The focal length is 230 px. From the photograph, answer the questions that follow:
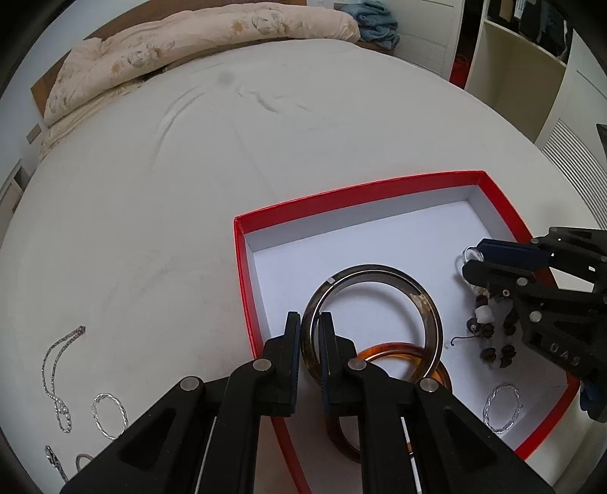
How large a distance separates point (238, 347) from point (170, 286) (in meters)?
0.071

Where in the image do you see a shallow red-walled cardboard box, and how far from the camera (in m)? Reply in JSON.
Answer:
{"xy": [243, 266], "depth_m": 0.122}

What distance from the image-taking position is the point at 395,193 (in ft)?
0.482

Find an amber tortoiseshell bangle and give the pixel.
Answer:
[398,352]

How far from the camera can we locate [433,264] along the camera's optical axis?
5.69 inches

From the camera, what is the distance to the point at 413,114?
0.267 metres

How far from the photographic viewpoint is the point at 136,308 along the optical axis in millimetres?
139

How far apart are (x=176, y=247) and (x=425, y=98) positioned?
0.447 metres

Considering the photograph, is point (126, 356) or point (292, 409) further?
point (126, 356)

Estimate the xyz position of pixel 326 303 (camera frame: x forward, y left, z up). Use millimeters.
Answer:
(136, -11, -26)

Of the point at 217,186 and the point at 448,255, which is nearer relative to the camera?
the point at 448,255

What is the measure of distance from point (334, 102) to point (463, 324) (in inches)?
12.52

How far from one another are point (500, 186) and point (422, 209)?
14.3 centimetres

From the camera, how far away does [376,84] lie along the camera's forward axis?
0.333 metres

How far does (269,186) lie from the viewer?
0.629 ft

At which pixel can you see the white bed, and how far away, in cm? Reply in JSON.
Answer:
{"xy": [152, 209], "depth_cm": 18.9}

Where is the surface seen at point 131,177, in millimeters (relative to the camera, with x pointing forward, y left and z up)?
(223, 227, 104)

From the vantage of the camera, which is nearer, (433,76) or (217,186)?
(217,186)

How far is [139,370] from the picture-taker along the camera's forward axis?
11.7 cm

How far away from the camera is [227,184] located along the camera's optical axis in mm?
196

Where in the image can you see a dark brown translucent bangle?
(429, 315)
